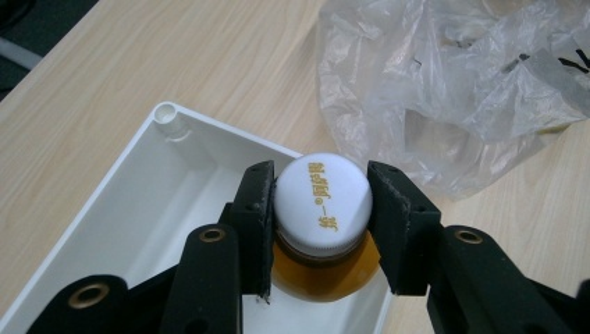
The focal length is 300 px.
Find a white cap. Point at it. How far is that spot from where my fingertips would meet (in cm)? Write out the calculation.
Where the fingertips would meet: at (320, 187), depth ≈ 11.4 cm
White cap: at (322, 191), depth ≈ 9.3 cm
Ahead = object depth - fingertip depth = 9.3 - 11.4 = -2.1 cm
Right of the fingertips ≈ -0.1 cm
Down from the fingertips ≈ 0.0 cm
Total distance = √(ahead² + right² + down²) = √((-2.1)² + (-0.1)² + 0.0²) = 2.1 cm
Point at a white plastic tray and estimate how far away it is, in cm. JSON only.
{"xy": [166, 188], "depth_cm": 26.5}
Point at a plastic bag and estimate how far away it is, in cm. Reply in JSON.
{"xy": [454, 78], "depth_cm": 23.3}
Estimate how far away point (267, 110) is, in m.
0.314
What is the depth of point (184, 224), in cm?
27.2
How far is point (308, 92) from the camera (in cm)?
31.9
